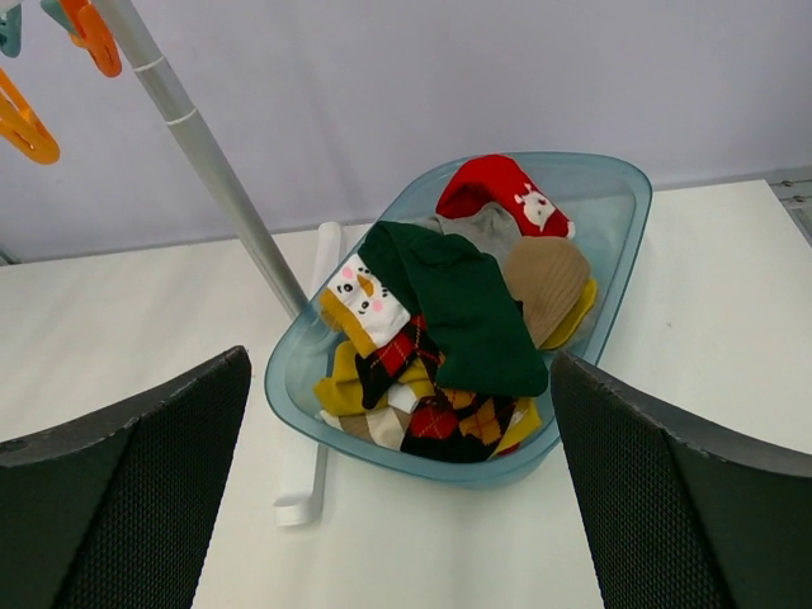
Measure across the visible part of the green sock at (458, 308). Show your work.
Actual size: about 14.4 cm
Edges: (406, 223), (511, 395)
Size in pixels = sqrt((511 - 406)^2 + (395 - 223)^2) = 202 px
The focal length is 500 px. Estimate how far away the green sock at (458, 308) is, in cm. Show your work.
Depth = focal length * actual size / size in pixels = 500 * 14.4 / 202 = 35.6 cm
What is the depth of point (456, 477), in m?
0.28
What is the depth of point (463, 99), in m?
0.54
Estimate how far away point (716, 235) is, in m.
0.49
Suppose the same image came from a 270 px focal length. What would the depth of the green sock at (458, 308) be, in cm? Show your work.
Depth = focal length * actual size / size in pixels = 270 * 14.4 / 202 = 19.2 cm
